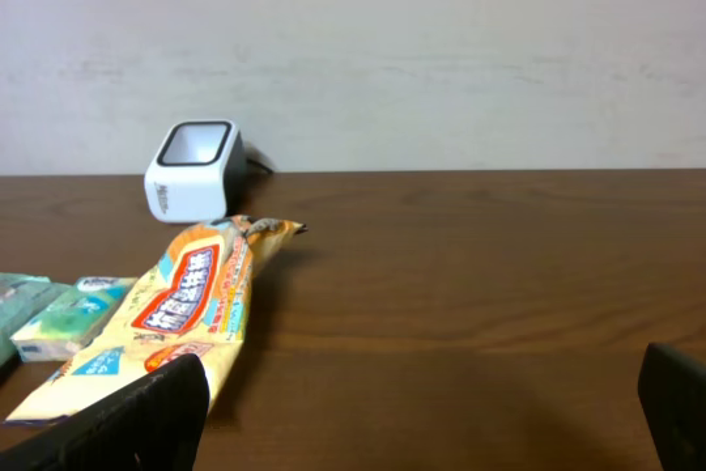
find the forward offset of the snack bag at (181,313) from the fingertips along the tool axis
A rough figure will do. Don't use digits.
eighteen centimetres
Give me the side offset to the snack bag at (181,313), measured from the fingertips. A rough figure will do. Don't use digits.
left seventeen centimetres
